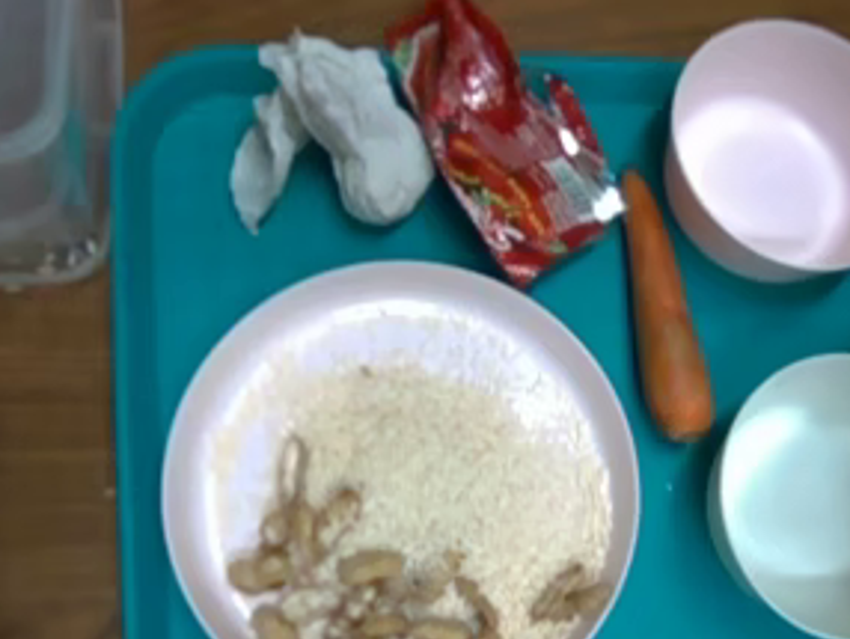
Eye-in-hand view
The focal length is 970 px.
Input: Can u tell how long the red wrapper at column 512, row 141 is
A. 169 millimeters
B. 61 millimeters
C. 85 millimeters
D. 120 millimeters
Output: D
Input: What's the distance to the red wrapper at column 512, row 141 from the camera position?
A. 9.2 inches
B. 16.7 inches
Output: B
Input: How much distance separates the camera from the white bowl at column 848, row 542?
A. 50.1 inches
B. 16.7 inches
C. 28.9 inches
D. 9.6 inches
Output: B
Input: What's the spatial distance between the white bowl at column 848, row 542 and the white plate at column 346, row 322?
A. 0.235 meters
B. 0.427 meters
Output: A
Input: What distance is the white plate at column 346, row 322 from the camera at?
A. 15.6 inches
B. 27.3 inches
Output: A
